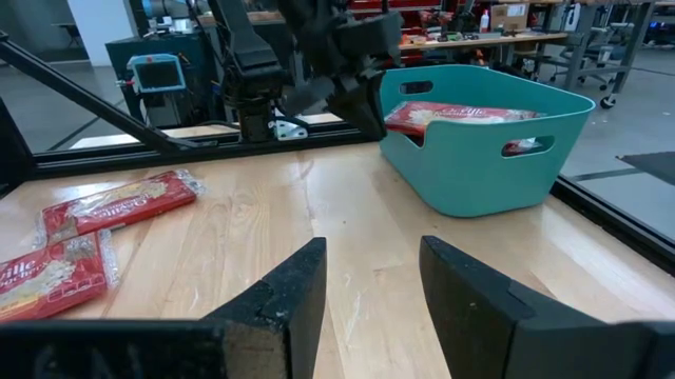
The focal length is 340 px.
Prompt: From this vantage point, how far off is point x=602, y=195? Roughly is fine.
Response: Roughly 76 in.

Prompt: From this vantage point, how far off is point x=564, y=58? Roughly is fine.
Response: Roughly 131 in.

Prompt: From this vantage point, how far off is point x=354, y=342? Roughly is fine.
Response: Roughly 10 in.

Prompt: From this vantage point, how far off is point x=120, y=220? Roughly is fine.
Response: Roughly 15 in.

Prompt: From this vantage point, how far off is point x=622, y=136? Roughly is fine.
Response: Roughly 104 in.

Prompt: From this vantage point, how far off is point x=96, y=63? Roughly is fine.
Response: Roughly 173 in.

